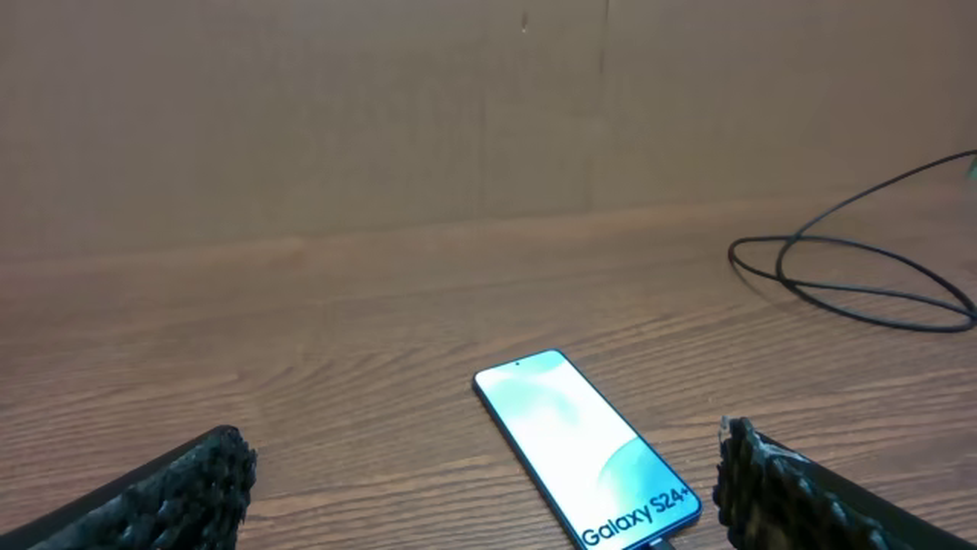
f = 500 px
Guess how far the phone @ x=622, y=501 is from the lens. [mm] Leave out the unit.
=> 271
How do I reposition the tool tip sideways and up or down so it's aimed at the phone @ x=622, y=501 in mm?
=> right: 73 and down: 159
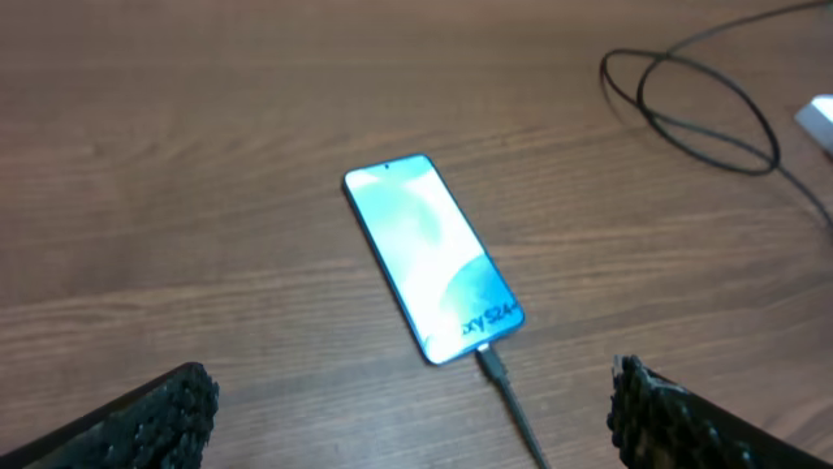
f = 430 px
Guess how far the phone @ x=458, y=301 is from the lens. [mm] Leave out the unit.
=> 282
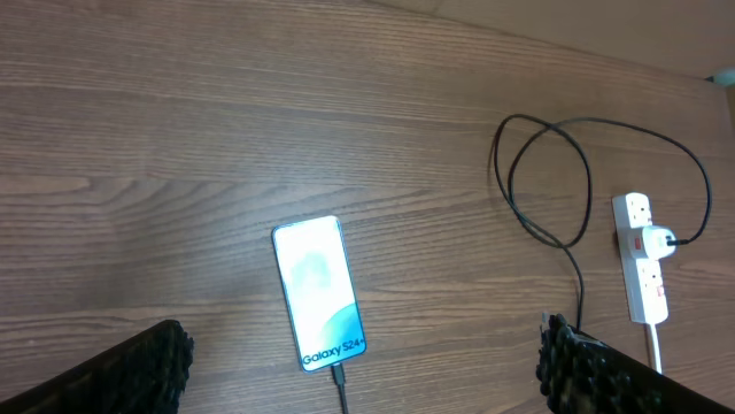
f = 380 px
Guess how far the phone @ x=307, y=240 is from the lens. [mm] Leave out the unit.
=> 412
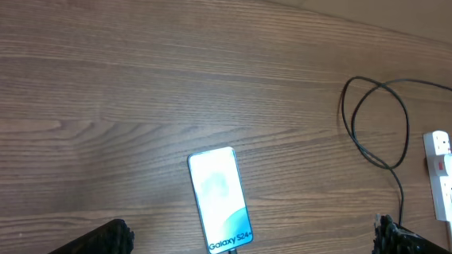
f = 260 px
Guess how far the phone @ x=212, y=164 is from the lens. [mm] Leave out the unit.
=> 412
